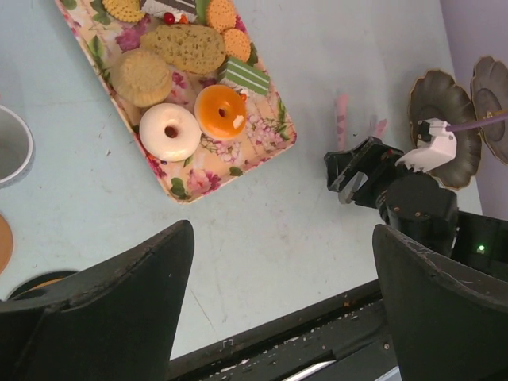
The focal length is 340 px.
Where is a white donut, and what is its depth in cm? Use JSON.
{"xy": [172, 143], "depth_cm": 38.9}
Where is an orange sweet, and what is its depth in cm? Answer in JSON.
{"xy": [219, 105], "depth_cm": 42.5}
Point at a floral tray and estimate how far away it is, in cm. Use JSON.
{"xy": [190, 178], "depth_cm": 42.9}
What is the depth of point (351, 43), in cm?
62.1
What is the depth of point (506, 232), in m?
0.372
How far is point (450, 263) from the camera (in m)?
0.098
